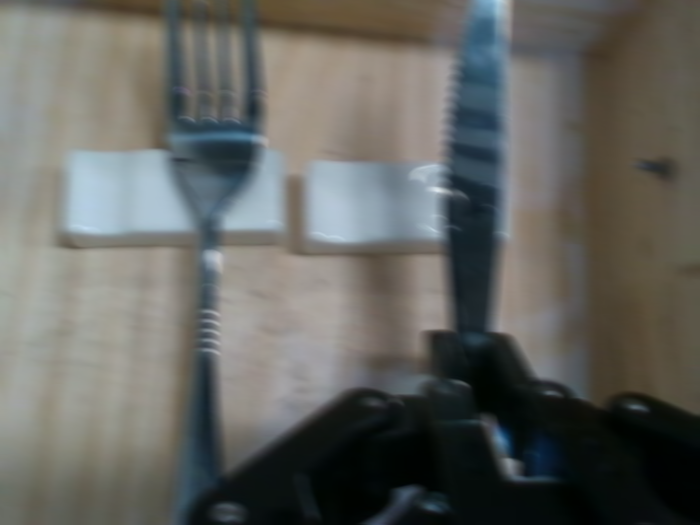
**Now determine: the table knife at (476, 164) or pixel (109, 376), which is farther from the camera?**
Pixel (109, 376).

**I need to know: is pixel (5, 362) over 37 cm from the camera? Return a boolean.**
False

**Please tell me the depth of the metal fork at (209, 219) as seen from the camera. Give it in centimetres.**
23.1 cm.

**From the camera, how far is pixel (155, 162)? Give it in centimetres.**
23.5 cm.

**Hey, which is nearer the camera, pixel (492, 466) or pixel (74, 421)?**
Pixel (492, 466).

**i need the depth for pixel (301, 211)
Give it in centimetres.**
24.6 cm.

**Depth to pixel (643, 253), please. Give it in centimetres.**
23.3 cm.

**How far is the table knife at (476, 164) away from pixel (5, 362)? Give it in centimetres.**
17.4 cm.

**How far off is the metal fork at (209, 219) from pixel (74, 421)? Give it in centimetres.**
8.3 cm.

